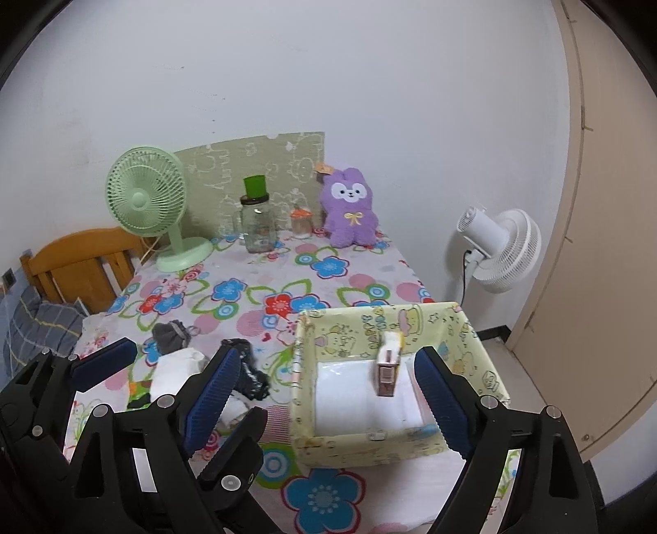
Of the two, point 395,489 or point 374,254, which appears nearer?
point 395,489

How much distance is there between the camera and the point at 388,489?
7.47 inches

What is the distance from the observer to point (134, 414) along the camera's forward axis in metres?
0.059

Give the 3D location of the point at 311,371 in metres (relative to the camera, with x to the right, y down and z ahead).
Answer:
(-0.017, 0.099, 0.269)

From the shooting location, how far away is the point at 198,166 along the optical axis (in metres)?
0.598

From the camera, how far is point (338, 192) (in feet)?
2.006

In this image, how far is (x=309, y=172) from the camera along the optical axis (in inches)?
25.88

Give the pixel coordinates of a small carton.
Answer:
[388, 372]

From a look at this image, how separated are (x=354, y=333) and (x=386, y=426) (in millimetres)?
119

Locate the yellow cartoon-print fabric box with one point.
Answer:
(372,448)

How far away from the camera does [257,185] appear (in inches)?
21.07

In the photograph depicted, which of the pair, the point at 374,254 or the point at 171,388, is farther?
the point at 374,254

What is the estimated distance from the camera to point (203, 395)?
0.251ft

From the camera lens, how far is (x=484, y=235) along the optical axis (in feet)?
2.047

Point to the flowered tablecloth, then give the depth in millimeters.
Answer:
(288, 288), 489 millimeters

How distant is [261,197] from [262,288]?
21.7cm

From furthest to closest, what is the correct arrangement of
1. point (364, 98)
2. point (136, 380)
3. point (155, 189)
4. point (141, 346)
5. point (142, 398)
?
point (364, 98) → point (155, 189) → point (141, 346) → point (136, 380) → point (142, 398)

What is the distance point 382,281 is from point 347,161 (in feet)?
1.225

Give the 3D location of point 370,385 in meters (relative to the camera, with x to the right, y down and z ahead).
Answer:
(0.055, 0.130, 0.297)

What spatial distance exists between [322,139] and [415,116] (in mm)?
283
